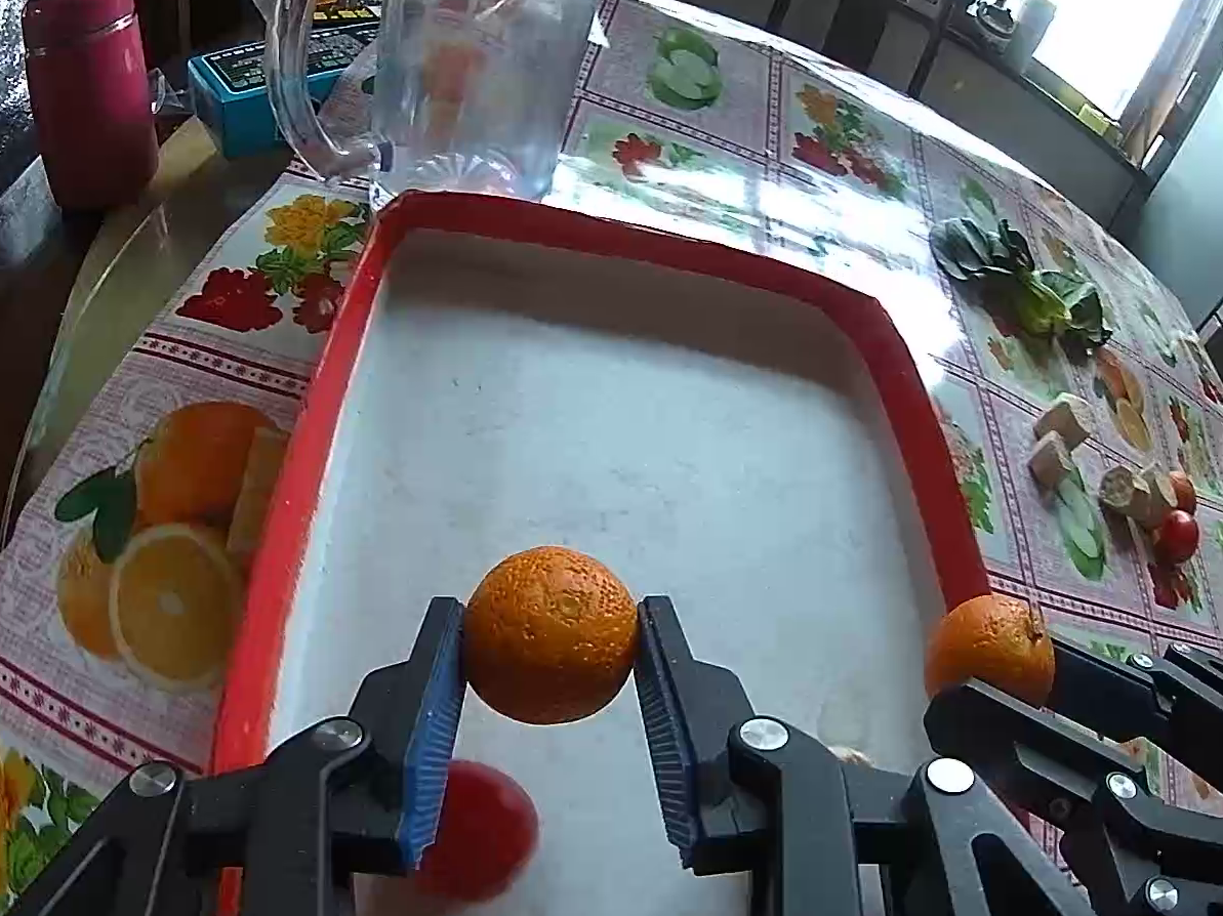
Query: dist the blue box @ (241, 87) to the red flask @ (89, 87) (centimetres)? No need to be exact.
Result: 9 cm
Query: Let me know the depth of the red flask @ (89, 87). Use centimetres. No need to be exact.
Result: 21 cm
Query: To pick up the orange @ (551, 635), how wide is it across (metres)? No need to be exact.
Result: 0.03 m
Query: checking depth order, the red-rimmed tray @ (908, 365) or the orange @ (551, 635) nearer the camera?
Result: The orange
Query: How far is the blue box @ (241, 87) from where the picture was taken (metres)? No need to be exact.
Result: 0.24 m
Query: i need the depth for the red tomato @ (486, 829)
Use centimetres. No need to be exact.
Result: 11 cm
